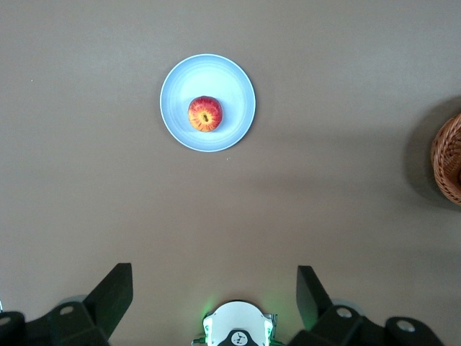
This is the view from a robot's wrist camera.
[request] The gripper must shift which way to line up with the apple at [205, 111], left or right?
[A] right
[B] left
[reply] B
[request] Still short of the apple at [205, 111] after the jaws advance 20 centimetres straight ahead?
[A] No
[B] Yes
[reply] B
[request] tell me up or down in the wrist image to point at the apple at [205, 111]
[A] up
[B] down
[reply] A
